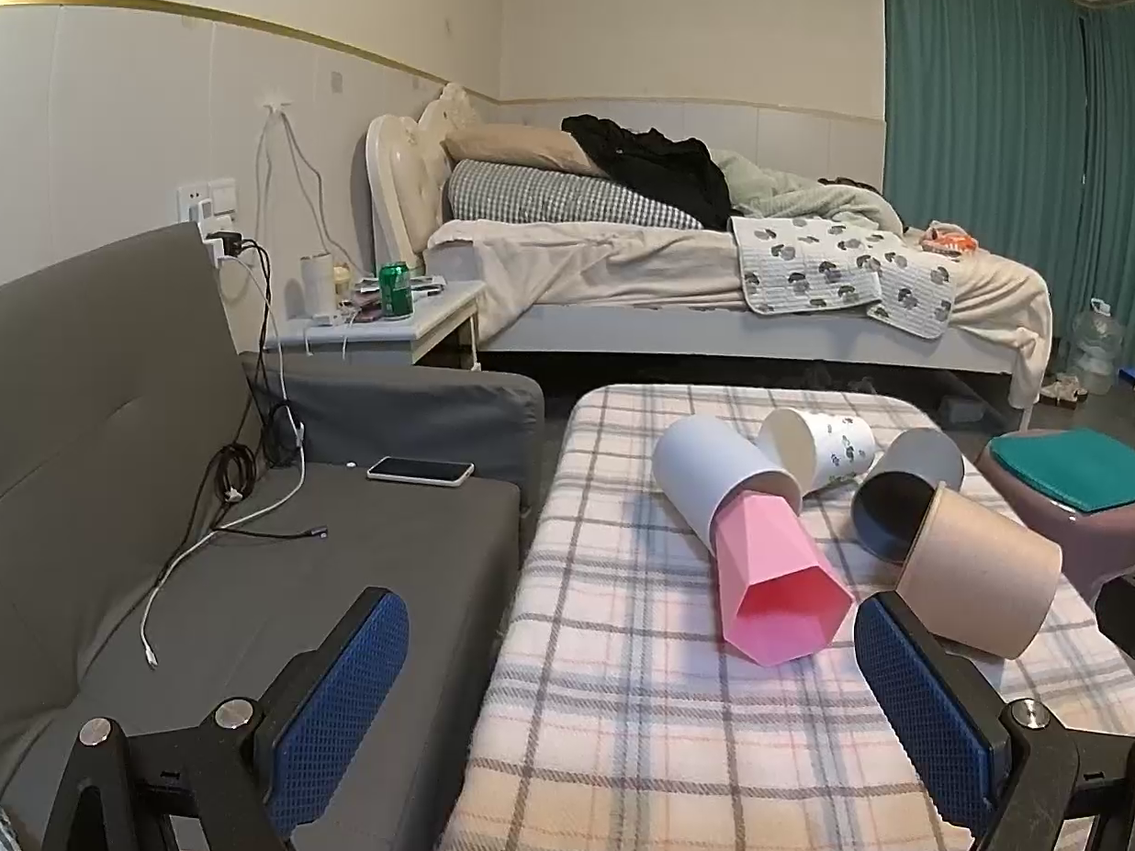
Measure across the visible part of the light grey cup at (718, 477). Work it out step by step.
Physical size ≈ 6.8 cm
Opposite edges: (678, 511), (756, 446)
Apparent size = sqrt((756 - 678)^2 + (511 - 446)^2) = 102 px
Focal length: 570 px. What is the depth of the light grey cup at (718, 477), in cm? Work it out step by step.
Depth = focal length * physical size / apparent size = 570 * 6.8 / 102 = 38.0 cm
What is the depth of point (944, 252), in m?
1.551
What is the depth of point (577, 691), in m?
0.267
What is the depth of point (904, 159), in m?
2.616
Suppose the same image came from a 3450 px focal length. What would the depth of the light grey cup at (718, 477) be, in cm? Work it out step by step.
Depth = focal length * physical size / apparent size = 3450 * 6.8 / 102 = 230.0 cm
